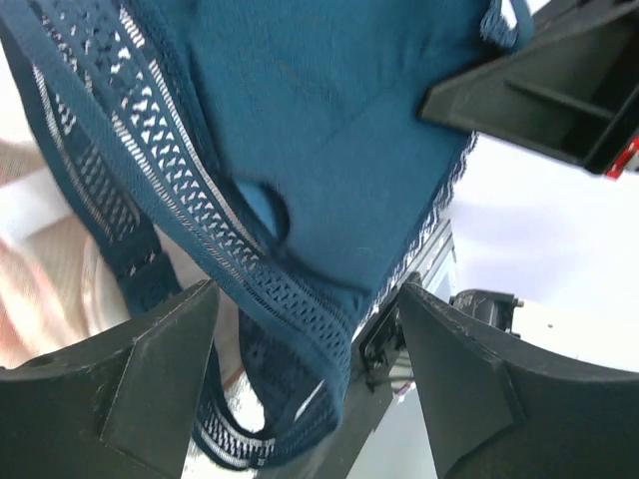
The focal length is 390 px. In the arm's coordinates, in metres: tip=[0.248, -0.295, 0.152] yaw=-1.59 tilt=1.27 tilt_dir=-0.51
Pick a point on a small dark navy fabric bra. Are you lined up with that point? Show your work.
Small dark navy fabric bra: pixel (252, 129)
Going straight down, the gripper lands at: (273, 290)
Error right in the picture ≈ -0.030 m
Error up in the picture ≈ 0.054 m
Picture right, in the arm's axes = (cos(yaw), sin(yaw)) = (cos(-1.59), sin(-1.59)) = (-0.019, -1.000)
Picture up, in the arm's axes = (-sin(yaw), cos(yaw)) = (1.000, -0.019)
Move = error right * picture right + error up * picture up = -0.030 * (-0.019, -1.000) + 0.054 * (1.000, -0.019) = (0.055, 0.029) m
Target = tip + move = (0.248, -0.295) + (0.055, 0.029) = (0.303, -0.266) m
Length of the move = sqrt(0.055^2 + 0.029^2) = 0.062 m
Lined up (within 0.02 m)? 0.062 >= 0.02, so no
